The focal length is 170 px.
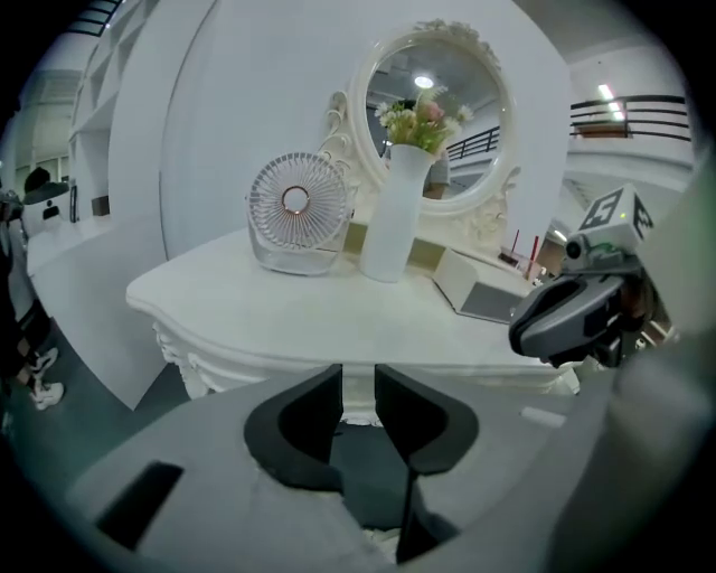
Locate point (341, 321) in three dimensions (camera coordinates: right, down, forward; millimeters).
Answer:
(-21, 48, 203)

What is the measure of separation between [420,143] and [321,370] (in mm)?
313

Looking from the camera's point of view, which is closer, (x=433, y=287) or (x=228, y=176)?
(x=433, y=287)

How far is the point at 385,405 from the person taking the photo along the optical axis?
0.307 ft

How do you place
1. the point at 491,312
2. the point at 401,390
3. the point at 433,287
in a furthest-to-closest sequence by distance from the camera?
1. the point at 433,287
2. the point at 491,312
3. the point at 401,390

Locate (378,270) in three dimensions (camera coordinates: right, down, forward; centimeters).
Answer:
(3.7, -2.3, 31.2)

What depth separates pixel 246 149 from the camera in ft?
1.267

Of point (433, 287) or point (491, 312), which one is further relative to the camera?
point (433, 287)

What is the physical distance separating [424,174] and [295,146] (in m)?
0.389

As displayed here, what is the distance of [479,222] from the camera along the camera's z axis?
18.38 inches

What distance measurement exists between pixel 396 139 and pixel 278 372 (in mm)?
357

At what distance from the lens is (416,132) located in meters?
0.199

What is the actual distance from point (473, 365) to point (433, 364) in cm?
6.6

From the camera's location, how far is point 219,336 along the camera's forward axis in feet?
0.451

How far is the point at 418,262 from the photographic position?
1.454ft

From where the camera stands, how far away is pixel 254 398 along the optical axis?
0.059 m

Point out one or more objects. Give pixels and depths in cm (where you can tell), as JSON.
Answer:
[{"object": "round fan", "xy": [294, 213], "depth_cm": 22.0}, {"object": "flat white box", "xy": [487, 291], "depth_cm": 25.0}, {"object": "oval mirror", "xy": [476, 90]}]

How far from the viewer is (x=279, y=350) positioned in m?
0.146
